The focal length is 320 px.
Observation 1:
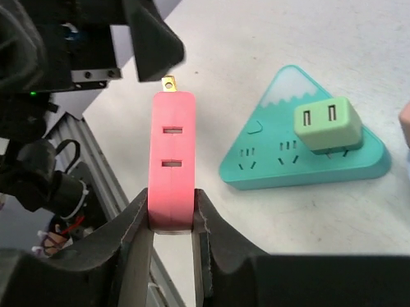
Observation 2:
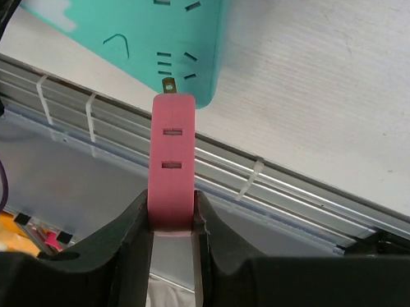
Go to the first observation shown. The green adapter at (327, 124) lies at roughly 233 mm from the camera.
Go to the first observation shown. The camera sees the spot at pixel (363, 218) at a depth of 261 mm.
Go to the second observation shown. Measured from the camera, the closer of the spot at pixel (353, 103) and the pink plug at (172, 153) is the pink plug at (172, 153).
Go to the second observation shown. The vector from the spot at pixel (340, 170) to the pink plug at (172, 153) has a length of 178 mm.
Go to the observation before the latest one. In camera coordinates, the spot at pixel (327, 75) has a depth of 359 mm.
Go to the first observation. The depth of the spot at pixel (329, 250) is 262 mm.
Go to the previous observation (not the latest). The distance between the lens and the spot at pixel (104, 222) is 459 mm.
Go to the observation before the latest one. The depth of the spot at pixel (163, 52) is 231 mm.
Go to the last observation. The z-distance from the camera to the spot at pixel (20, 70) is 292 mm.
